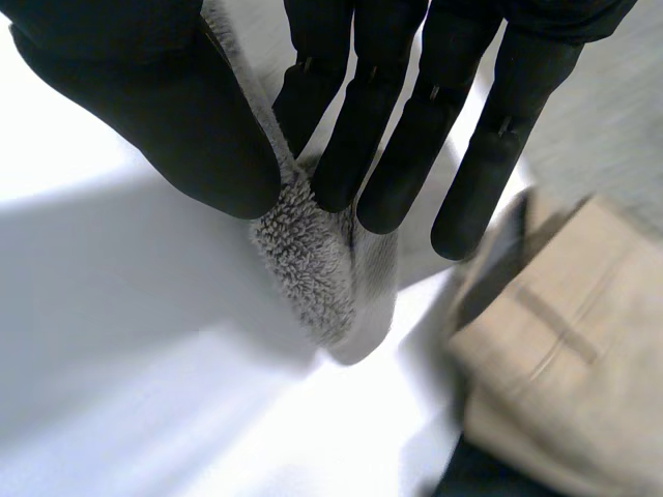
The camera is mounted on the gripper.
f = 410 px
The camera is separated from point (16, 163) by 18.1 cm.
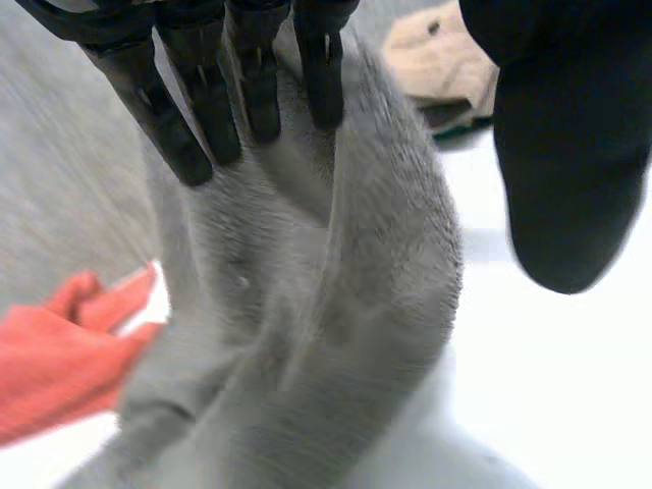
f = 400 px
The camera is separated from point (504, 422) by 22.8 cm.
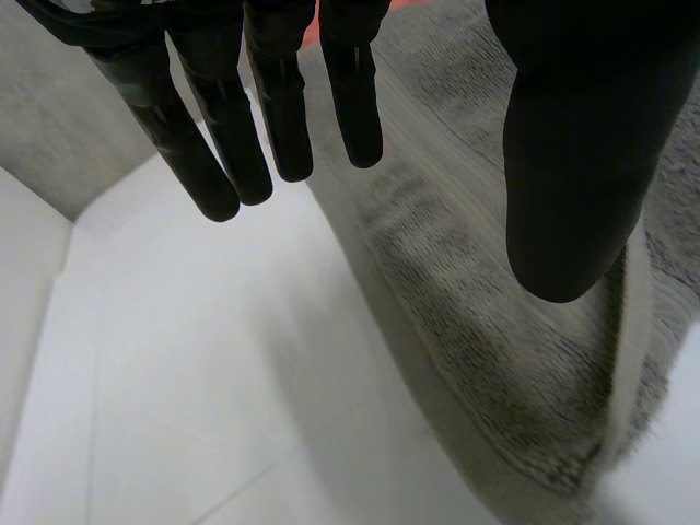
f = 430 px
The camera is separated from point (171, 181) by 50.2 cm.
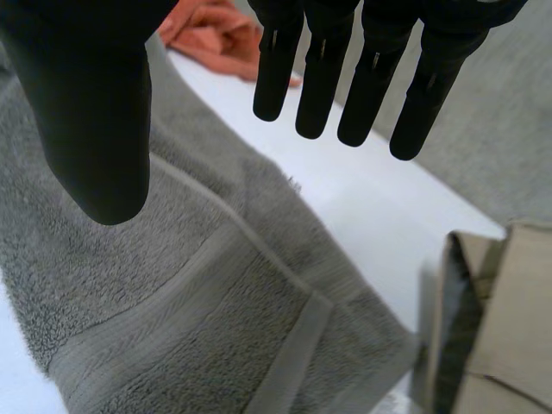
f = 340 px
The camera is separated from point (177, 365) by 19.2 cm.
